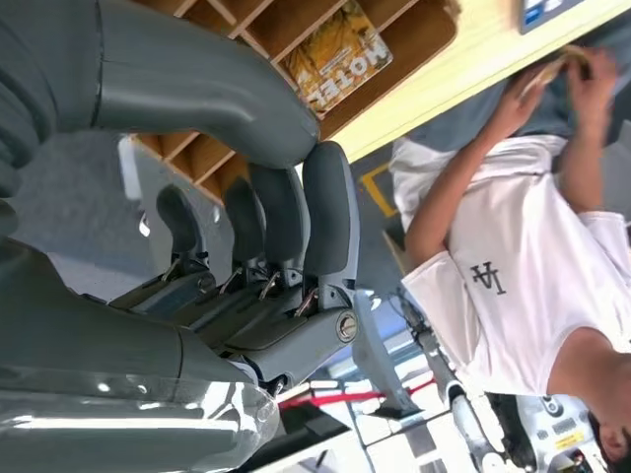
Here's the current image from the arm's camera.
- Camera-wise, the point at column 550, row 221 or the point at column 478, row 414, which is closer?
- The point at column 550, row 221
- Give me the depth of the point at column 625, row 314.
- About 71.8 centimetres
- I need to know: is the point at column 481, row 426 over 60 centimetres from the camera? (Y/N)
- Y
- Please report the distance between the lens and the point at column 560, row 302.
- About 72.1 centimetres
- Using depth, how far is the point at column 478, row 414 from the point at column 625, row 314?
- About 84.1 centimetres
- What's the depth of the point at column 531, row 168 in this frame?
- About 79.5 centimetres
